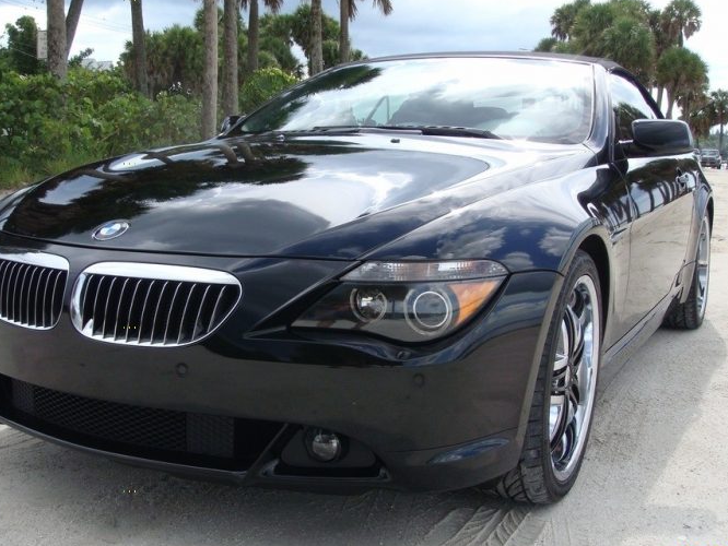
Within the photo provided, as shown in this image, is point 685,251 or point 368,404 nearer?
point 368,404

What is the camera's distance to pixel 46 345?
7.34 ft

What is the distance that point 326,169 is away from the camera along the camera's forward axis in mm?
2669

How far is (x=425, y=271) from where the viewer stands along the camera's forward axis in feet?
6.79

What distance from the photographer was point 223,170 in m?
2.72

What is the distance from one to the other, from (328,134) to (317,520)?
60.0 inches

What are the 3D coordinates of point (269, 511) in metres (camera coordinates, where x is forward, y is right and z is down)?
(2.51, -0.28, 0.71)

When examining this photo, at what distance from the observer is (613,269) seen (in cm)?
296

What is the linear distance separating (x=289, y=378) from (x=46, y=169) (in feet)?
36.4

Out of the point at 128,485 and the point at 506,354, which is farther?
the point at 128,485

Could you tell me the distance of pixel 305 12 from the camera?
57925 mm

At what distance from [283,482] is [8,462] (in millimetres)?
1206

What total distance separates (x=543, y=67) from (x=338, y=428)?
2.31m

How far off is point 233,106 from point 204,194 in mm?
18118

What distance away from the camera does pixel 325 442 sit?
2.12 m

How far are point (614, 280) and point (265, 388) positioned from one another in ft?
4.92

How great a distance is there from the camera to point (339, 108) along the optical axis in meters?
3.75

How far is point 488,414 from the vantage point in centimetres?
213

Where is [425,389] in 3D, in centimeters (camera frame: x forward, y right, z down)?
(200, 14, 27)

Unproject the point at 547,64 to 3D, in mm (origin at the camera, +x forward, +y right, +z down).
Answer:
(3792, 811, -923)

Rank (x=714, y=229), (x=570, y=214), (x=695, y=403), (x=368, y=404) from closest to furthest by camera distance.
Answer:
(x=368, y=404)
(x=570, y=214)
(x=695, y=403)
(x=714, y=229)

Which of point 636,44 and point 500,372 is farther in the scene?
point 636,44

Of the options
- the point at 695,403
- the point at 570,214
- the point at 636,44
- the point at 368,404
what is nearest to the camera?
the point at 368,404
